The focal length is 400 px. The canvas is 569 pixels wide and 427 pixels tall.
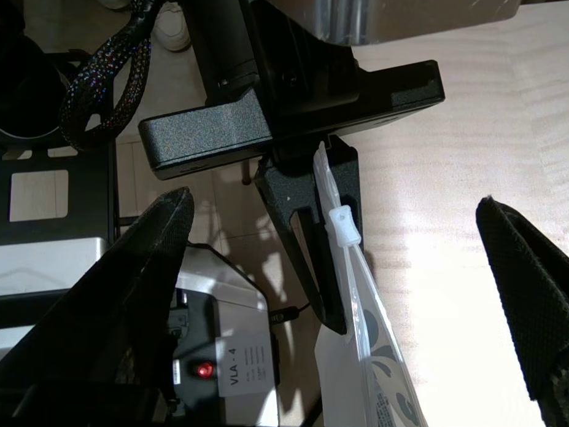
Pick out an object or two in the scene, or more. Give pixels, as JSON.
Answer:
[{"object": "slider", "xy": [343, 226]}]

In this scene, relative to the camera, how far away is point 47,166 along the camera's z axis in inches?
17.79

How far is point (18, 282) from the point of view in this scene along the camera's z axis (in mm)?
410

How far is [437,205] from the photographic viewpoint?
25.3cm

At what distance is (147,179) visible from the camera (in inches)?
42.91

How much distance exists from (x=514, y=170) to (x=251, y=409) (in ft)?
2.014

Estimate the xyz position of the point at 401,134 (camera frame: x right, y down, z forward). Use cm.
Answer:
(8.0, -5.4, 26.6)

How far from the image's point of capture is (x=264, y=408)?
2.294 ft

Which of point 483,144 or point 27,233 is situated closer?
point 483,144

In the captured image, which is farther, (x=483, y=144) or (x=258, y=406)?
(x=258, y=406)

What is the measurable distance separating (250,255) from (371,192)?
78.1 centimetres

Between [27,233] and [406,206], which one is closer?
[406,206]

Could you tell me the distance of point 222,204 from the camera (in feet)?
3.486

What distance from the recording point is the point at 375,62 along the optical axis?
0.943 ft

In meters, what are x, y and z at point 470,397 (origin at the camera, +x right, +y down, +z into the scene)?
(0.109, 0.108, 0.225)

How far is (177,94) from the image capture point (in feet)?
3.803

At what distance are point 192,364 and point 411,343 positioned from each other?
56.9cm

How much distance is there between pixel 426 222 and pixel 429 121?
71mm
